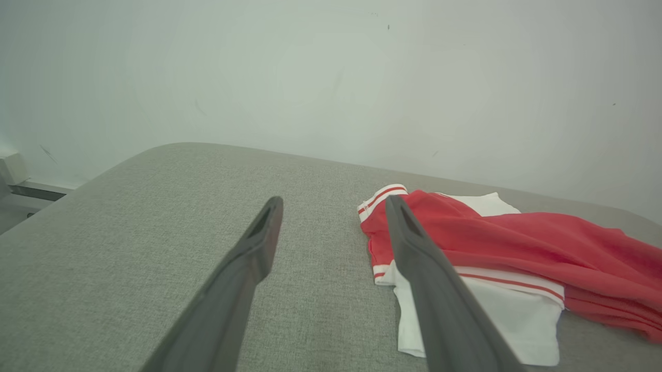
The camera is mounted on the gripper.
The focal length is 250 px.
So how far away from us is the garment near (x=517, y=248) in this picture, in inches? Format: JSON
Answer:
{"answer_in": 9.2}
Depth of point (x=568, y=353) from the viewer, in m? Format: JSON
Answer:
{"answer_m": 0.197}
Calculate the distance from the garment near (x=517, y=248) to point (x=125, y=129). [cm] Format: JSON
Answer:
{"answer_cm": 82.9}
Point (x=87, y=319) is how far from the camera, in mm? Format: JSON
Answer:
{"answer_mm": 172}
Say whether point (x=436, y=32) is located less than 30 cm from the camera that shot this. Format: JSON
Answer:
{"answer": false}
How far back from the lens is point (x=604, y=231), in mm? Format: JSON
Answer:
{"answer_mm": 265}
